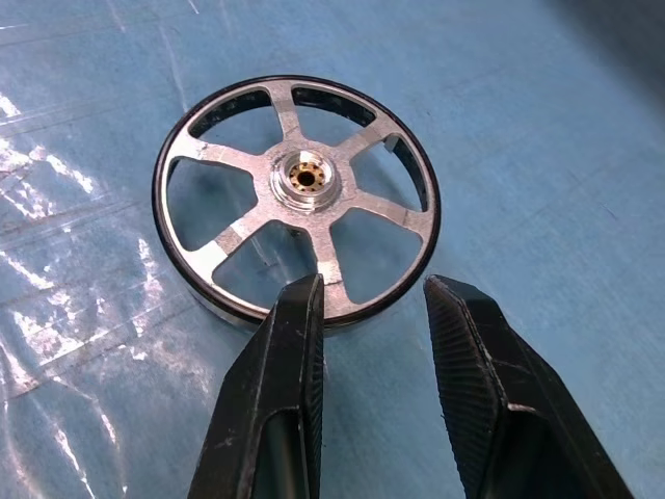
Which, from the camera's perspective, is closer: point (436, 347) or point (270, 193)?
point (436, 347)

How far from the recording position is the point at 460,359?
0.243 ft

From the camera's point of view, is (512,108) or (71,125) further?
(512,108)

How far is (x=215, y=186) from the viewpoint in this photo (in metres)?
0.141

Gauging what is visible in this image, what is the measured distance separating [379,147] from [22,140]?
0.127 meters

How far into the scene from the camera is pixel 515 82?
227mm

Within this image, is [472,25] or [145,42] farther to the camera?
[472,25]

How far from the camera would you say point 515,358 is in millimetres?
67

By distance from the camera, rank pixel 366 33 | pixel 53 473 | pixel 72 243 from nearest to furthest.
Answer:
pixel 53 473 → pixel 72 243 → pixel 366 33

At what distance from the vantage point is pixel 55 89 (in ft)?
0.463

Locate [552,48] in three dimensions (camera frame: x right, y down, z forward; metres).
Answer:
(0.141, -0.128, 0.254)

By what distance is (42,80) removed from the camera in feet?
0.463

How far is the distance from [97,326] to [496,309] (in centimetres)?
10.5

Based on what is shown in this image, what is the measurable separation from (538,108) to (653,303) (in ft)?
0.372

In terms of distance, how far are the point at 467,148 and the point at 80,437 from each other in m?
0.183

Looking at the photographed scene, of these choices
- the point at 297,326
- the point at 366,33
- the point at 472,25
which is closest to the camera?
the point at 297,326

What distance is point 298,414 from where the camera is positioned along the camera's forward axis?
60 mm

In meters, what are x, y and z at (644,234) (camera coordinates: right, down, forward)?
(0.161, -0.009, 0.205)

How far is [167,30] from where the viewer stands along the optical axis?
0.166 metres

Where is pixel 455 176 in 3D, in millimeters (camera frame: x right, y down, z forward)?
(57, -33, 181)

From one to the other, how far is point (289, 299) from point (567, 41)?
11.21 inches

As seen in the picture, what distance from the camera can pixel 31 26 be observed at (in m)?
0.148
